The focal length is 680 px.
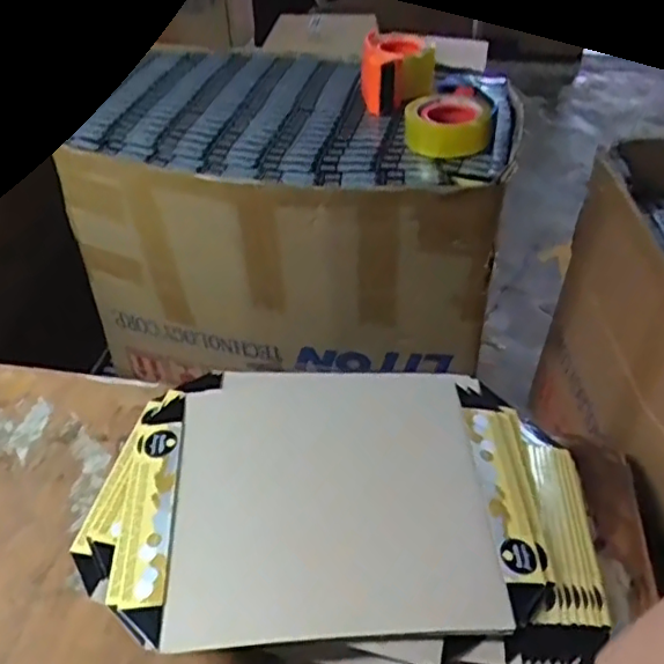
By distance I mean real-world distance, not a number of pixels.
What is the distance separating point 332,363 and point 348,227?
0.907 feet

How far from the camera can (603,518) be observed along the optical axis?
27.31 inches

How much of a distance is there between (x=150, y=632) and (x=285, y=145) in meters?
0.62

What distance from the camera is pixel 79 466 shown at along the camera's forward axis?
72.0 cm

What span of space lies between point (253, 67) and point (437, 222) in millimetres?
461

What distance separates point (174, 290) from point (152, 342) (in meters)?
0.15

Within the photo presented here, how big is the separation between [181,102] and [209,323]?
32.6 centimetres

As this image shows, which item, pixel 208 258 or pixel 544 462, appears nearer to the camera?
pixel 544 462

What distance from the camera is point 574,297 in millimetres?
1007

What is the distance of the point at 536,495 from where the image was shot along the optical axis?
625 millimetres

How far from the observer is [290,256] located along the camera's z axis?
901mm

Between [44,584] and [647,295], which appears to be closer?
[44,584]

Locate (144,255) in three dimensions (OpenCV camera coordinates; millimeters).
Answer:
(-269, -110, 976)

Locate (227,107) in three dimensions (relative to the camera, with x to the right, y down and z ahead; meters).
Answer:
(-0.152, -0.327, 0.992)

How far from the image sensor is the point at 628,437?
0.82 meters

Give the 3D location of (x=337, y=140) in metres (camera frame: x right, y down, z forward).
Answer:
(0.007, -0.256, 0.910)

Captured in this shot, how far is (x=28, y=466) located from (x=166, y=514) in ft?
0.76

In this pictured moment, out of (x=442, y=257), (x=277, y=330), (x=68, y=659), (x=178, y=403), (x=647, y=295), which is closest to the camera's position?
(x=68, y=659)

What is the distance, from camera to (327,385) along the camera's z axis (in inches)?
27.83

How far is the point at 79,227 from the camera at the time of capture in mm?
990

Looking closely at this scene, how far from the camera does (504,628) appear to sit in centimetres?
51.1

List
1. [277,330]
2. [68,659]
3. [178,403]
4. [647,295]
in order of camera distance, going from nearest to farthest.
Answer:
[68,659] → [178,403] → [647,295] → [277,330]
